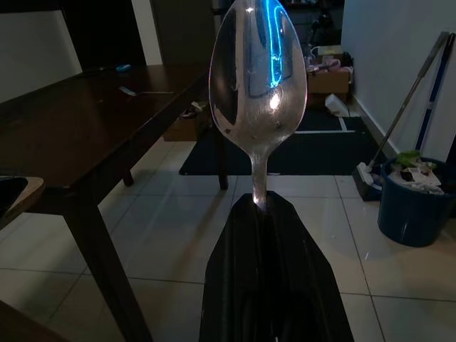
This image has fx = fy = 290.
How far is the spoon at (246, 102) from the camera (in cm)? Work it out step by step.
Real size ≈ 4.0 cm
Edges: (210, 102), (306, 102)
Size in the image = 306 - 210 = 96 px
Distance = focal length · real size / size in the image = 290 · 4.0 / 96 = 12.1 cm
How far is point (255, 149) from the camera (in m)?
0.122
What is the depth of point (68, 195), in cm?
49.7
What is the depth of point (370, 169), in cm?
156.1
